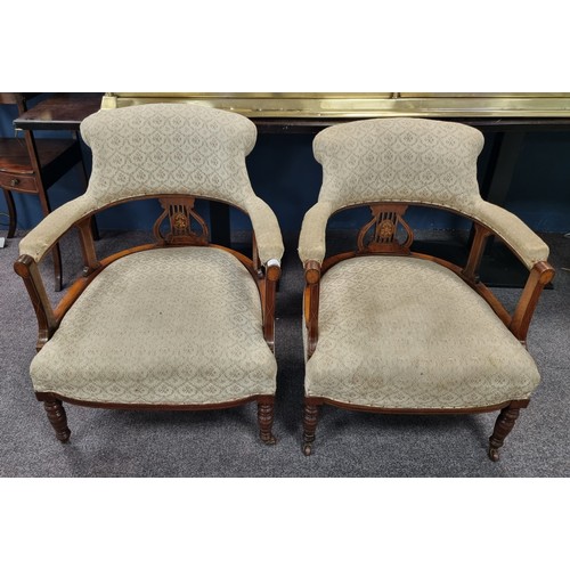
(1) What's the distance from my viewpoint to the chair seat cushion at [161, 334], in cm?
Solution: 159.4 centimeters
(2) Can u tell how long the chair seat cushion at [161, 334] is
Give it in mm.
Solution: 529 millimeters
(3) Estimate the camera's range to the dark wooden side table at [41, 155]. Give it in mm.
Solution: 2284 millimeters
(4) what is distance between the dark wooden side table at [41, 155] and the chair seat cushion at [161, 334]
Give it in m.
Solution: 1.012 meters
